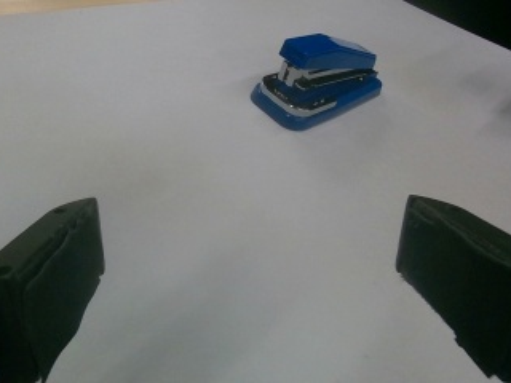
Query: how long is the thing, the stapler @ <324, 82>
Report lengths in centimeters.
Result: 10.7 centimeters.
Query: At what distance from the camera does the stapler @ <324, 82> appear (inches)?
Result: 11.0 inches.
